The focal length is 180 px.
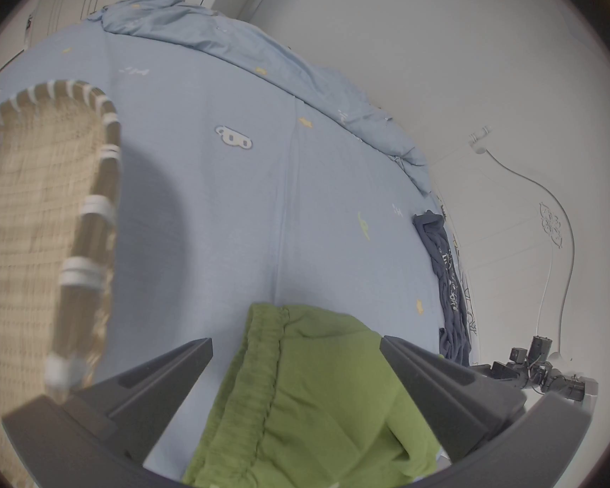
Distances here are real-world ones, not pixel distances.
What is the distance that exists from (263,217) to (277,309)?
0.311 feet

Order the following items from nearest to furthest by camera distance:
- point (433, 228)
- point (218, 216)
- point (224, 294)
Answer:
point (224, 294) < point (218, 216) < point (433, 228)

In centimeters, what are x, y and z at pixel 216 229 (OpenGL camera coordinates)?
(-7.9, 1.4, -15.3)

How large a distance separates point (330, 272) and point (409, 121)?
173.4 centimetres

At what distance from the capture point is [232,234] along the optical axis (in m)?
0.16

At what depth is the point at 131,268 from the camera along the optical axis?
9.9 centimetres

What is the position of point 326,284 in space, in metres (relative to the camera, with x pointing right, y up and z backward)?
(0.025, -0.046, -0.205)

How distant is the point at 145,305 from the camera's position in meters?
0.10

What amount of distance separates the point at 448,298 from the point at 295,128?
64.6 cm

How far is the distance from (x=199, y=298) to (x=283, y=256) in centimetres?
9.1

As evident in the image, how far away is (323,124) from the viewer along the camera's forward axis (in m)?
0.39

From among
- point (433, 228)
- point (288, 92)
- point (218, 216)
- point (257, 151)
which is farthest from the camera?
point (433, 228)

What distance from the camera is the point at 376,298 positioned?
0.841 ft

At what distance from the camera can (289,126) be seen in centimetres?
29.5

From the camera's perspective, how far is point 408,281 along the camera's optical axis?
34.3 centimetres

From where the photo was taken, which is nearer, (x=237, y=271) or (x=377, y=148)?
(x=237, y=271)

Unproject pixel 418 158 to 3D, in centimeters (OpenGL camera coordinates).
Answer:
(49.4, 37.2, -68.5)

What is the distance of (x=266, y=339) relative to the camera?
12.3cm

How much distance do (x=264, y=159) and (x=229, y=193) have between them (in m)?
0.08

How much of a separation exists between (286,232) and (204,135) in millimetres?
153

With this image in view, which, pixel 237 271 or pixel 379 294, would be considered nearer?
pixel 237 271

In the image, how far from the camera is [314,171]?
0.28m

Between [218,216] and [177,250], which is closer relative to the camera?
[177,250]
